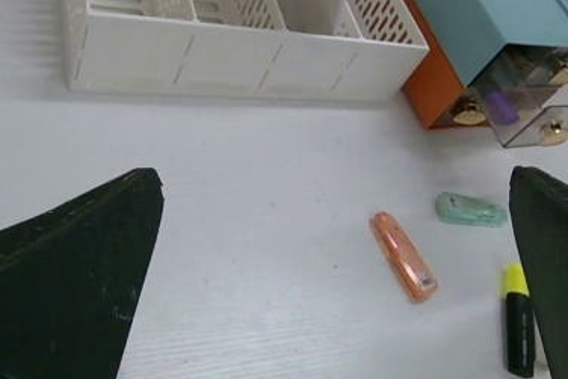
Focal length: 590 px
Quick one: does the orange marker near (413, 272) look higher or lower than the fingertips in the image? The orange marker near (413, 272) is lower in the image.
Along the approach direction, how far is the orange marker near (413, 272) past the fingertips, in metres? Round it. About 0.13 metres.
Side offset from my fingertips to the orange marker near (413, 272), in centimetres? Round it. Approximately 6 centimetres to the right.
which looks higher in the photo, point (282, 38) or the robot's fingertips Point (282, 38) is higher in the photo.
